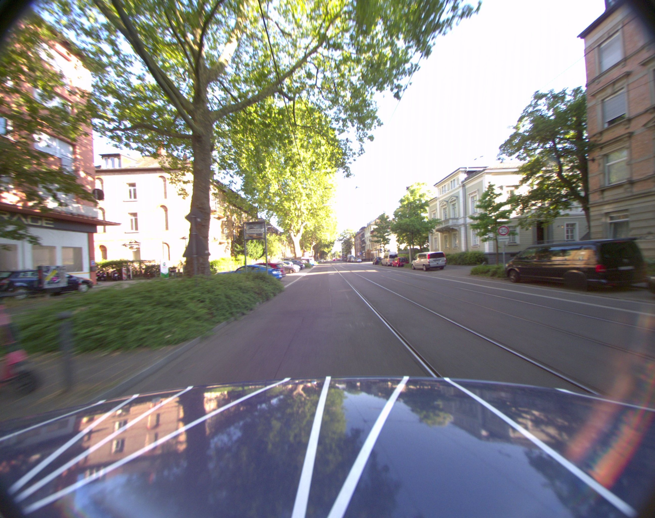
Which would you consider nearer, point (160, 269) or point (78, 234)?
point (78, 234)

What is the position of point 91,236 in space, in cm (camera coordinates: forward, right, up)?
(1627, -1679, 177)

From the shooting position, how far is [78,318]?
4446mm

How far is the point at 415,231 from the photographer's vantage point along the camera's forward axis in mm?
29317

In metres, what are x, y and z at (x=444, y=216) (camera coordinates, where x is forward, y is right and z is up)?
(32.25, 16.25, 6.26)

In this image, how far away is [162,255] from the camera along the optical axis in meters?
27.5

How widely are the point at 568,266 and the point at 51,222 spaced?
26962 millimetres

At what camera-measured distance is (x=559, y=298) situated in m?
8.34

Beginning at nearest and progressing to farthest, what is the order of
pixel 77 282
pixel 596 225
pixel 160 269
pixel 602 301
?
pixel 602 301 < pixel 77 282 < pixel 596 225 < pixel 160 269

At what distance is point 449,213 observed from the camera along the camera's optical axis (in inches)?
1203

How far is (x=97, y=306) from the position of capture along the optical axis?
498 centimetres

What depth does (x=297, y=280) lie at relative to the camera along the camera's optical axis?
1997 cm

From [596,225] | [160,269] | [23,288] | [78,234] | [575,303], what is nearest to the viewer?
[575,303]

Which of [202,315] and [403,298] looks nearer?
[202,315]

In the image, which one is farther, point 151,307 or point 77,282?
point 77,282

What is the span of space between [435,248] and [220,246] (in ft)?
109

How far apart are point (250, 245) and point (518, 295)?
1470 inches

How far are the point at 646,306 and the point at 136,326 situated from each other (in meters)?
13.8

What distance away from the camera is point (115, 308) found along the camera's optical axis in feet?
15.6

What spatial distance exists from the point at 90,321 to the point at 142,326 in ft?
3.10

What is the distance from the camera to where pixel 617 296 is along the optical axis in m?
8.49

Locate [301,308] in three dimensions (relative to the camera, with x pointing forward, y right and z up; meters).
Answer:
(8.01, -0.96, -1.65)

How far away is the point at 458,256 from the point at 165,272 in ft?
104
